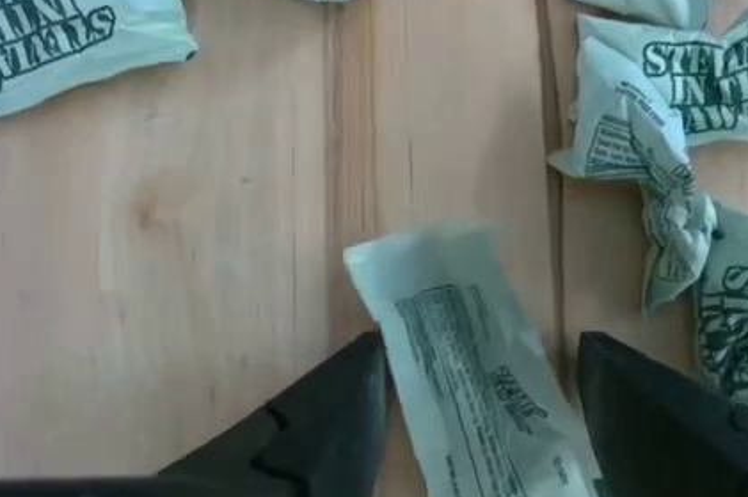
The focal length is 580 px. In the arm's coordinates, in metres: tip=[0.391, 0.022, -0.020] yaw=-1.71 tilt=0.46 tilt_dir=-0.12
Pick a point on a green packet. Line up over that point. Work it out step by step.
Green packet: at (2, 34)
Spot straight below the gripper: (494, 362)
Error right in the image ≈ -0.092 m
Error up in the image ≈ 0.062 m
Image right, in the arm's axes = (cos(yaw), sin(yaw)) = (cos(-1.71), sin(-1.71)) = (-0.139, -0.990)
Image up, in the arm's axes = (-sin(yaw), cos(yaw)) = (0.990, -0.139)
Move = error right * image right + error up * image up = -0.092 * (-0.139, -0.990) + 0.062 * (0.990, -0.139) = (0.074, 0.082) m
Target = tip + move = (0.391, 0.022) + (0.074, 0.082) = (0.465, 0.104) m
Length of the move = sqrt(0.074^2 + 0.082^2) = 0.110 m
Lined up already (within 0.02 m)? 0.110 >= 0.02, so no
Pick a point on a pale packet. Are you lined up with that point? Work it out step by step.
Pale packet: at (629, 141)
Spot straight below the gripper: (494, 362)
Error right in the image ≈ 0.023 m
Error up in the image ≈ 0.040 m
Image right, in the arm's axes = (cos(yaw), sin(yaw)) = (cos(-1.71), sin(-1.71)) = (-0.139, -0.990)
Image up, in the arm's axes = (-sin(yaw), cos(yaw)) = (0.990, -0.139)
Move = error right * image right + error up * image up = 0.023 * (-0.139, -0.990) + 0.040 * (0.990, -0.139) = (0.036, -0.028) m
Target = tip + move = (0.391, 0.022) + (0.036, -0.028) = (0.427, -0.006) m
Length of the move = sqrt(0.036^2 + (-0.028)^2) = 0.046 m
Lined up (within 0.02 m)? 0.046 >= 0.02, so no
